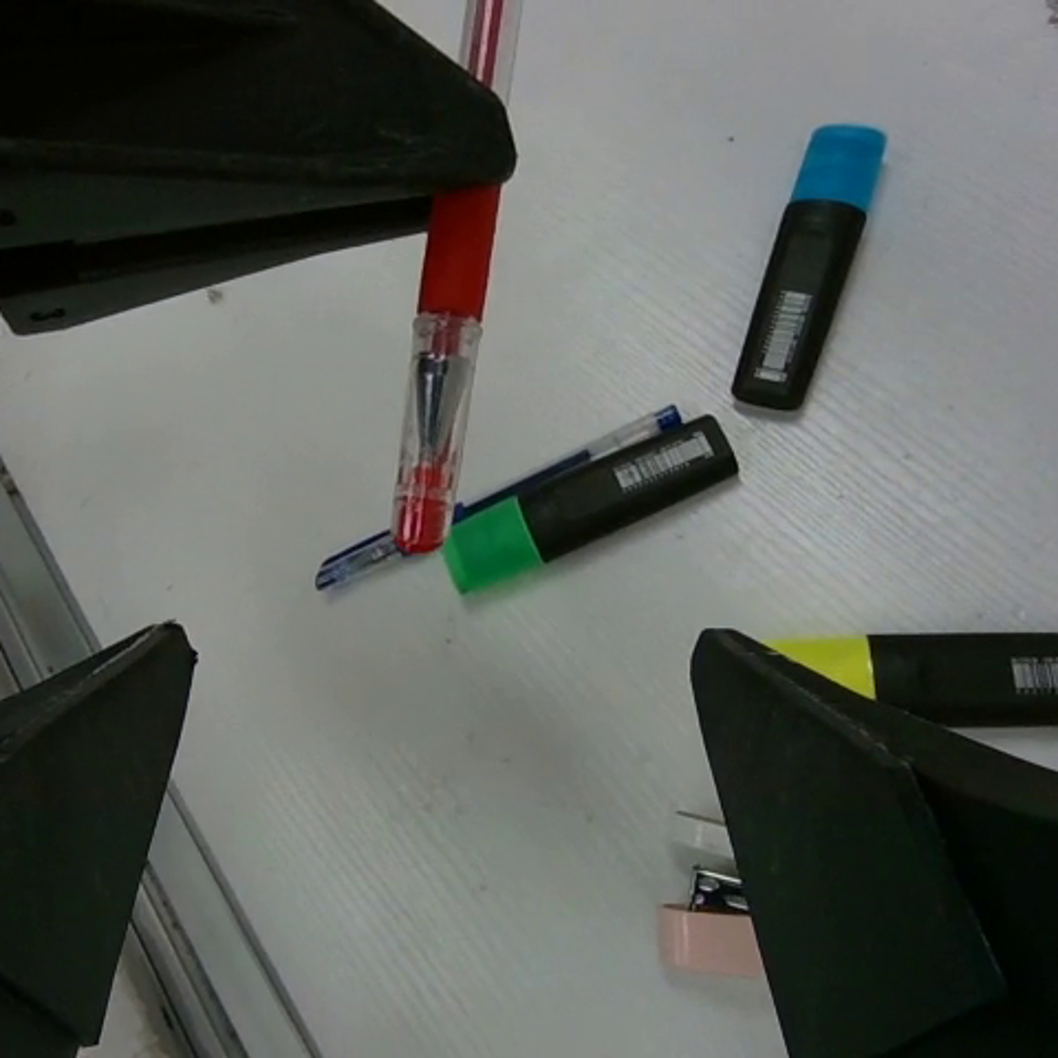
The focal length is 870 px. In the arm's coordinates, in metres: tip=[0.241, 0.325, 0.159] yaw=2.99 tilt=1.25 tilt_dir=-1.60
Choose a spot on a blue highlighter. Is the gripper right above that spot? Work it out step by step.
Blue highlighter: at (823, 225)
Where the gripper would land: (616, 748)
Offset right in the picture ≈ 0.089 m
Offset up in the picture ≈ 0.167 m
Picture right, in the arm's axes = (cos(yaw), sin(yaw)) = (cos(2.99), sin(2.99)) = (-0.989, 0.151)
Picture up, in the arm's axes = (-sin(yaw), cos(yaw)) = (-0.151, -0.989)
Move = offset right · picture right + offset up · picture up = 0.089 · (-0.989, 0.151) + 0.167 · (-0.151, -0.989) = (-0.113, -0.152) m
Target = tip + move = (0.241, 0.325) + (-0.113, -0.152) = (0.128, 0.173) m
Length of the move = √((-0.113)² + (-0.152)²) = 0.189 m
Lined up (within 0.02 m)? 0.189 ≥ 0.02, so no
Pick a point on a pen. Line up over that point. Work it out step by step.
Pen: at (371, 552)
Where the gripper would land: (616, 748)
Offset right in the picture ≈ -0.086 m
Offset up in the picture ≈ 0.077 m
Picture right, in the arm's axes = (cos(yaw), sin(yaw)) = (cos(2.99), sin(2.99)) = (-0.989, 0.151)
Picture up, in the arm's axes = (-sin(yaw), cos(yaw)) = (-0.151, -0.989)
Move = offset right · picture right + offset up · picture up = -0.086 · (-0.989, 0.151) + 0.077 · (-0.151, -0.989) = (0.073, -0.089) m
Target = tip + move = (0.241, 0.325) + (0.073, -0.089) = (0.314, 0.236) m
Length of the move = √(0.073² + (-0.089)²) = 0.115 m
Already lined up (within 0.02 m)? 0.115 ≥ 0.02, so no
